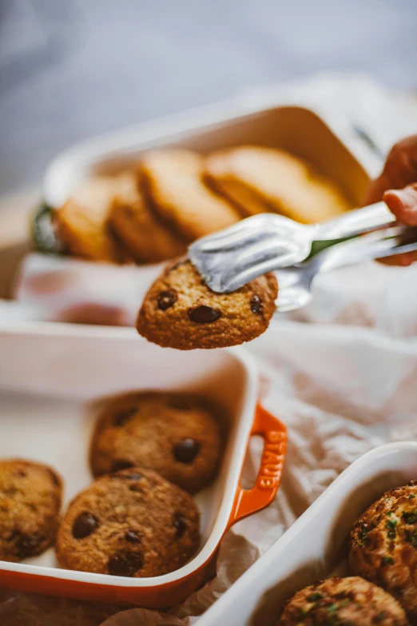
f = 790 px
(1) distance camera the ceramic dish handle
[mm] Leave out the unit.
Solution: 386
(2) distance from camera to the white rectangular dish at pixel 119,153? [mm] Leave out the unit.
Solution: 545
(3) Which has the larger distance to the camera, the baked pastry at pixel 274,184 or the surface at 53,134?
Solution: surface at 53,134
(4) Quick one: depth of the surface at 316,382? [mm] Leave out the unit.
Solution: 453
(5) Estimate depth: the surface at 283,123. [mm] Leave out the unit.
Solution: 553
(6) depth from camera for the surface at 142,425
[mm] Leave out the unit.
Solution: 440
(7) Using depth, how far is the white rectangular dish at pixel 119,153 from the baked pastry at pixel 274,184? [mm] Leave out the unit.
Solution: 118
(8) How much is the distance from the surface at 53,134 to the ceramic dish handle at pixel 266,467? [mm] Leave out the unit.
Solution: 406
